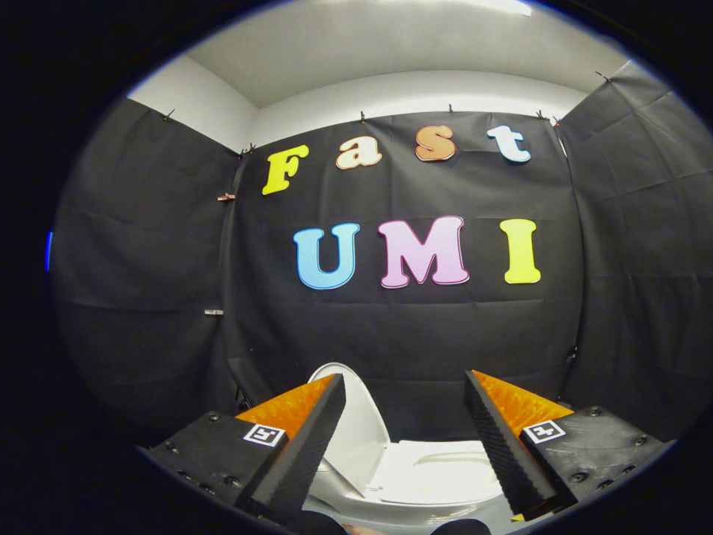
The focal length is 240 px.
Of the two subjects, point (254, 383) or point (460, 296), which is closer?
point (460, 296)

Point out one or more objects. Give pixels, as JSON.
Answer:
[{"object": "white toilet", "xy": [437, 475]}]

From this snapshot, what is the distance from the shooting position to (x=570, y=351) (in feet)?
2.181

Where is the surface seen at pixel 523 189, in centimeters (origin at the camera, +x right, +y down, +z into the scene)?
(71.5, -41.9, 84.3)

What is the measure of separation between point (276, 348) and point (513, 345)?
1044mm

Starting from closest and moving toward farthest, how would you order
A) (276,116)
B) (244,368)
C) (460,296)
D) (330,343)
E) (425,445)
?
(425,445) < (460,296) < (330,343) < (244,368) < (276,116)

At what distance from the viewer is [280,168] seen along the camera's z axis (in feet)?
4.238

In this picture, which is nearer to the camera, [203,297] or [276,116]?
[203,297]

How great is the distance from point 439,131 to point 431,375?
1.309 m

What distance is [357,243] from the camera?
1029mm

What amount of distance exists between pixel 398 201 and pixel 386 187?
105mm

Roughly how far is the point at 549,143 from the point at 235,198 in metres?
1.865

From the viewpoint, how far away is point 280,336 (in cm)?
107.1

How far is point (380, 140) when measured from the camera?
110.8 cm

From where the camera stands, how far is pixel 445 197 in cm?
94.9

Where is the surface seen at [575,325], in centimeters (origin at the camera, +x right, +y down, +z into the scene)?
(88.8, 27.3, 67.7)

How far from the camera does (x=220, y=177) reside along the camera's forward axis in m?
1.324

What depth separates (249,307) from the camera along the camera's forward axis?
115.1 cm
